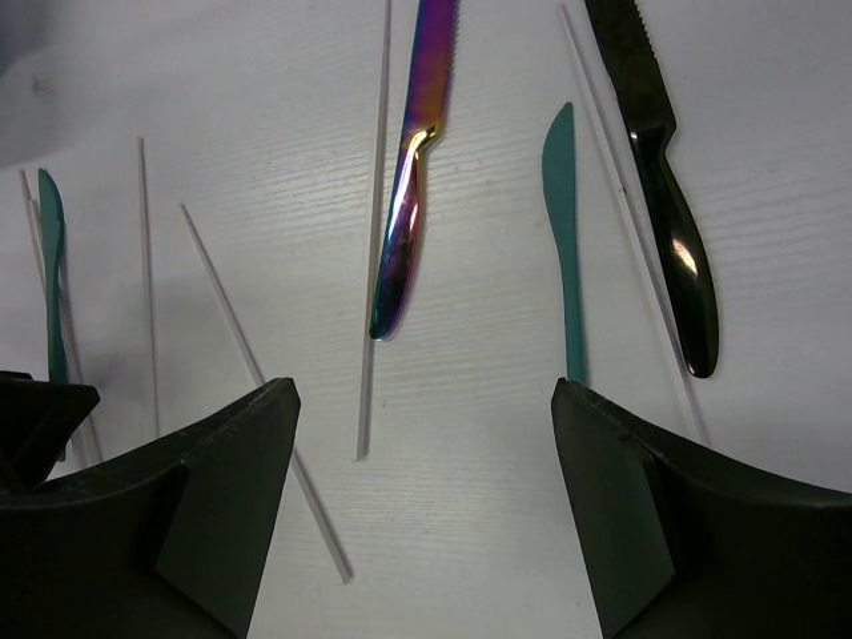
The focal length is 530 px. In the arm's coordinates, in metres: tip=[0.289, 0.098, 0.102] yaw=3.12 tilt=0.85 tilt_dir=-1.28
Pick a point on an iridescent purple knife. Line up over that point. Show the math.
Iridescent purple knife: pixel (416, 160)
Where the gripper would land: (496, 349)
Offset right in the picture ~ -0.038 m
Offset up in the picture ~ 0.089 m
Picture right, in the arm's axes = (cos(yaw), sin(yaw)) = (cos(3.12), sin(3.12)) = (-1.000, 0.022)
Picture up, in the arm's axes = (-sin(yaw), cos(yaw)) = (-0.022, -1.000)
Move = offset right * picture right + offset up * picture up = -0.038 * (-1.000, 0.022) + 0.089 * (-0.022, -1.000) = (0.036, -0.090) m
New position = tip + move = (0.289, 0.098) + (0.036, -0.090) = (0.325, 0.008) m
Length of the move = sqrt(0.036**2 + (-0.090)**2) = 0.097 m
Already lined up (within 0.02 m)? 0.097 >= 0.02, so no
